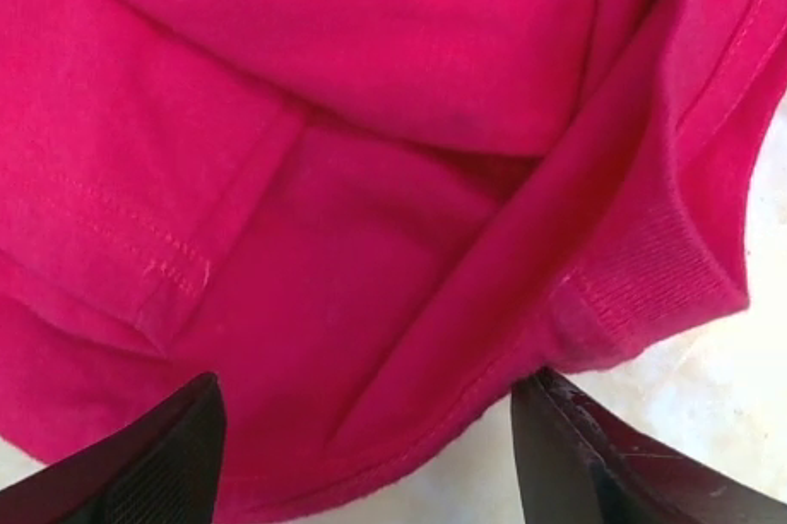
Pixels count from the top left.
hem (x, y):
(397, 456)
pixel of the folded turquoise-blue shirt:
Not found
